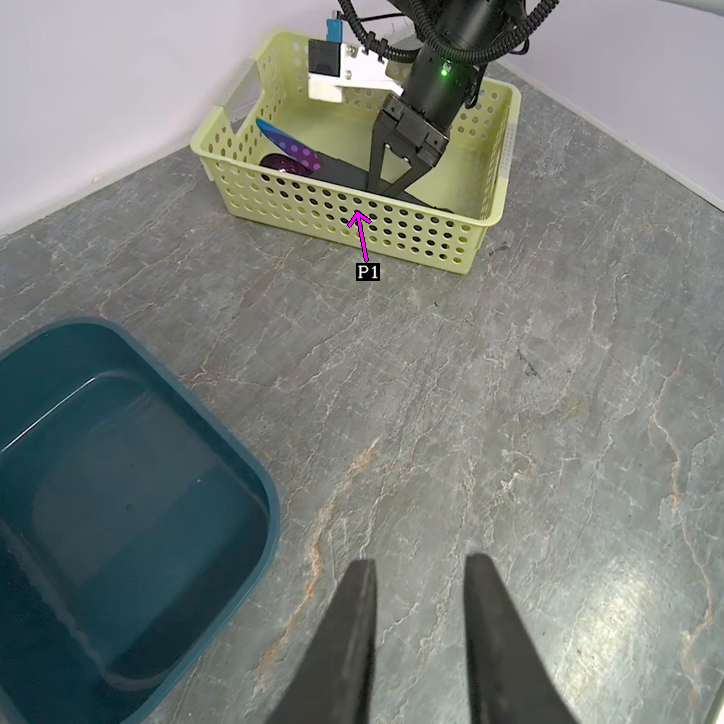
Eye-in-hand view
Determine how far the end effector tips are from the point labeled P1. About 363 mm.
